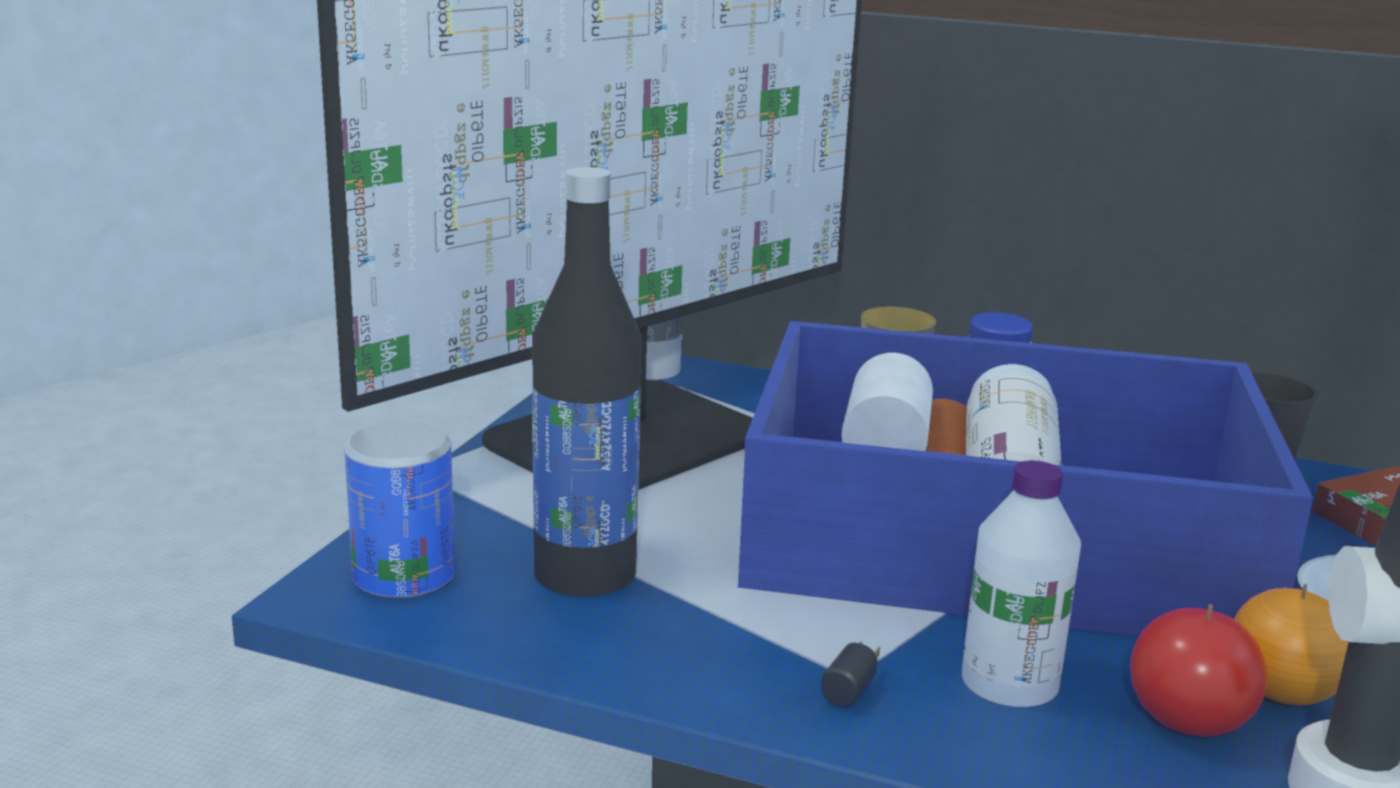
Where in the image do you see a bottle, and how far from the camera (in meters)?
(1022, 592), 0.898 meters

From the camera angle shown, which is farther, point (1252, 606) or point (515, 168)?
point (515, 168)

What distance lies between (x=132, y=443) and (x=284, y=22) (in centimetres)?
113.5

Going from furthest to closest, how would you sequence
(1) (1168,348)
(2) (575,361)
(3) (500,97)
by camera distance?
(1) (1168,348) > (3) (500,97) > (2) (575,361)

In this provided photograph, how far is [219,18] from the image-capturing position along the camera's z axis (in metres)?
3.411

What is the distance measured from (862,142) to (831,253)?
0.704 ft

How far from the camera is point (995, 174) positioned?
60.59 inches

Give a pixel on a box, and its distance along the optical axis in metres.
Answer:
(1358,501), 1.168 metres

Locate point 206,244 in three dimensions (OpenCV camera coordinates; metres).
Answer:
(-1.219, -0.369, 3.552)

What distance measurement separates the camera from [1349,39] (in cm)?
405.4

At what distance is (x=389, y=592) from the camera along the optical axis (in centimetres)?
101.8

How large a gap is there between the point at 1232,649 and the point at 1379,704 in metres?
0.091

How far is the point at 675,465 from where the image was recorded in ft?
4.017

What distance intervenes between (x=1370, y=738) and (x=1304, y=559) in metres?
0.340

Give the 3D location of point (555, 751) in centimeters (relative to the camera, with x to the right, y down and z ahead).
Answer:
(-21.3, 52.8, 212.4)

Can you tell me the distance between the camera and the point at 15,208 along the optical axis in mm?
3187

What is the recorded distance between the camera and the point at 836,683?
0.911 meters

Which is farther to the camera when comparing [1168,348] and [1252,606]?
[1168,348]

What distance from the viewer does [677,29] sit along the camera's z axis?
3.895ft
